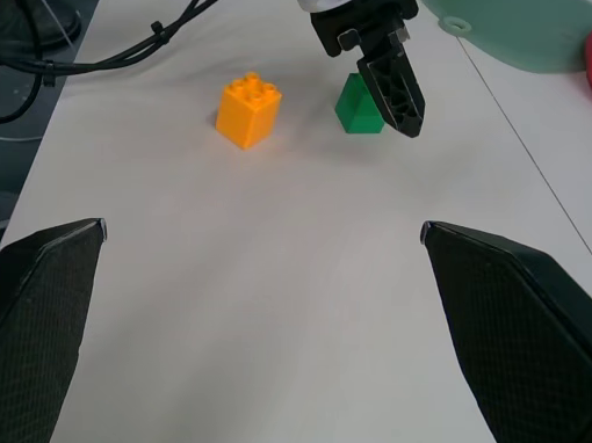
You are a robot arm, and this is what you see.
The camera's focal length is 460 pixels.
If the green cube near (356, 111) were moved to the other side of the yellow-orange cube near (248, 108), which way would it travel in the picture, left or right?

left

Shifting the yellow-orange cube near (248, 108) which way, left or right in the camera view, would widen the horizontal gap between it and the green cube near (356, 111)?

left

